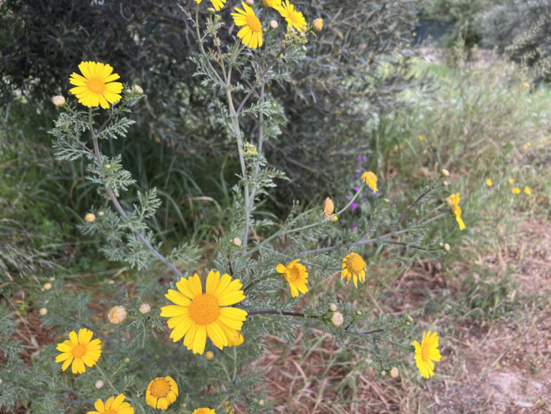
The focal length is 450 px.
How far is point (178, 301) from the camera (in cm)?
37.5
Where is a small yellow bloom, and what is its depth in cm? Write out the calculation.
Position in the image: (96, 85)
Endpoints: (73, 73), (120, 98)
Apparent span = √((120 - 73)² + (98 - 73)²) = 53 px
True span ≈ 4.8 cm
Depth = focal length · true span / apparent span = 450 · 4.8 / 53 = 40.8 cm
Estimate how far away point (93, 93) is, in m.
0.399
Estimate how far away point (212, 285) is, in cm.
38.5
